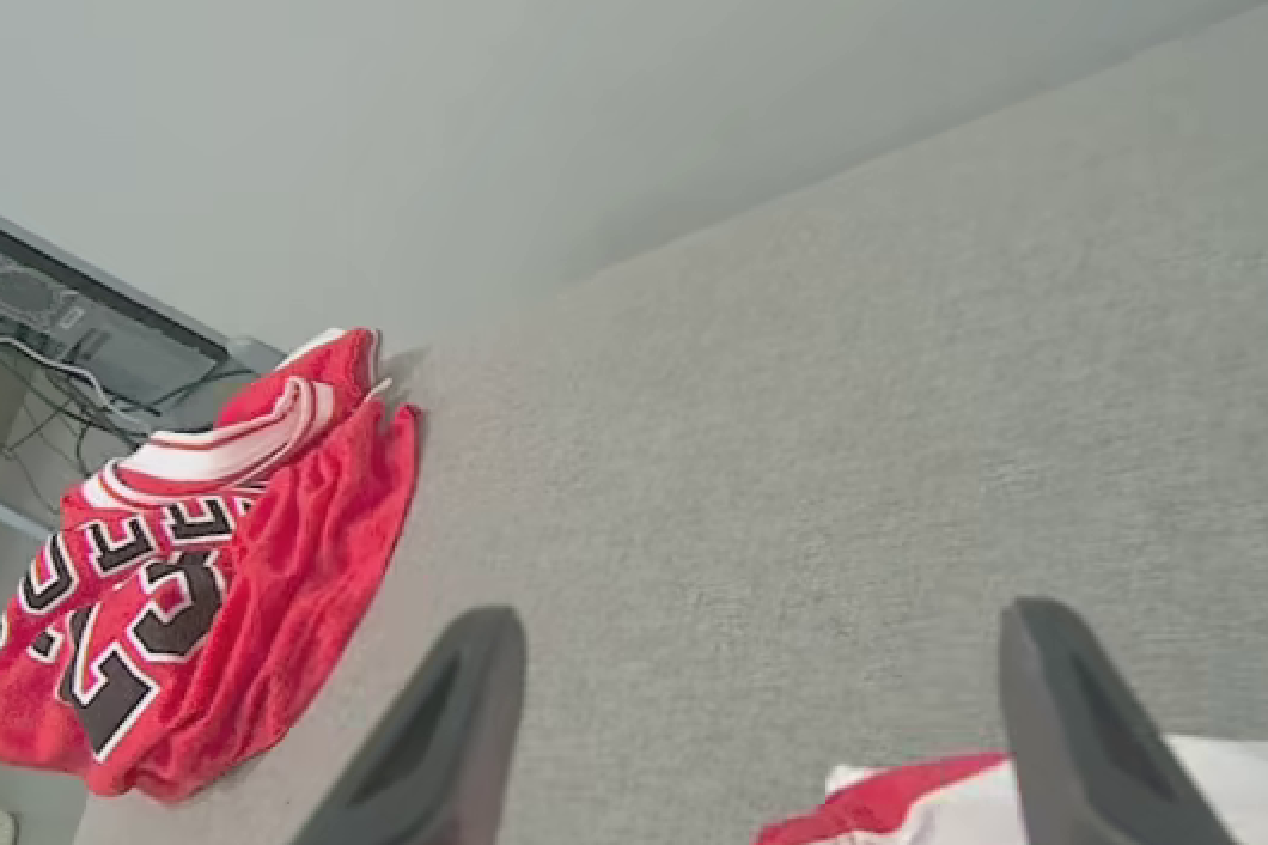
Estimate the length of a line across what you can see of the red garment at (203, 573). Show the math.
True size ≈ 21.7 cm
Endpoints: (91, 789), (327, 335)
Apparent size = √((327 - 91)² + (789 - 335)²) = 512 px
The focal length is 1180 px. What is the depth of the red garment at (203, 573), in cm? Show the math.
Distance = focal length · true size / apparent size = 1180 · 21.7 / 512 = 50.0 cm
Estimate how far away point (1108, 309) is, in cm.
29.7
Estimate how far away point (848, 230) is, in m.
0.387
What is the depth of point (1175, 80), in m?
0.327
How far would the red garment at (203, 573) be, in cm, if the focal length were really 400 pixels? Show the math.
Distance = focal length · true size / apparent size = 400 · 21.7 / 512 = 17.0 cm
